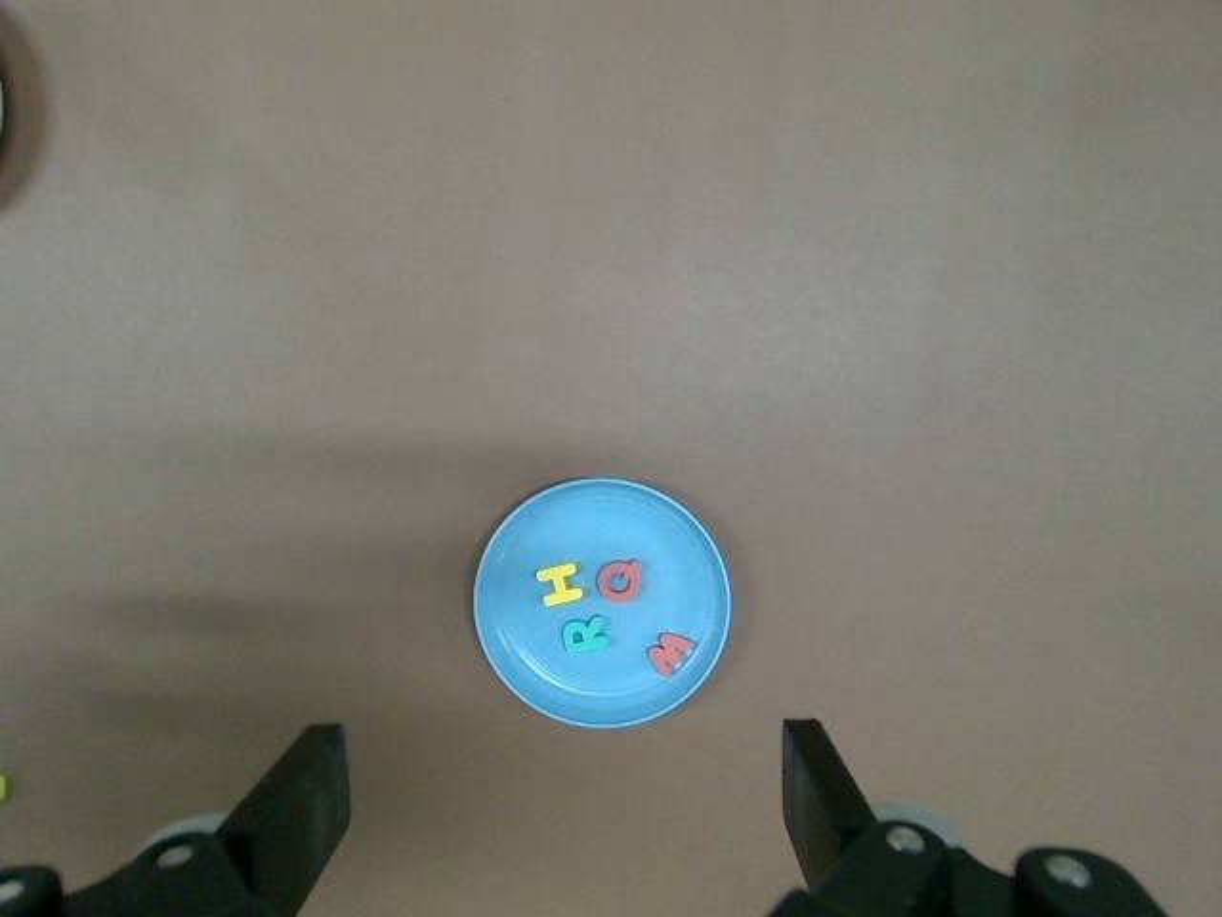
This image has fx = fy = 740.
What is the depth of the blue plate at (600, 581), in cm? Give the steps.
Physical size ≈ 19.7 cm
Opposite edges: (474, 603), (730, 603)
Size in the image = 730 - 474 = 256 px
Depth = focal length · physical size / size in the image = 740 · 19.7 / 256 = 56.9 cm
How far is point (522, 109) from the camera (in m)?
0.55
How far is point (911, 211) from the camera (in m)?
0.55
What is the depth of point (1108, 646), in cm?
58.3
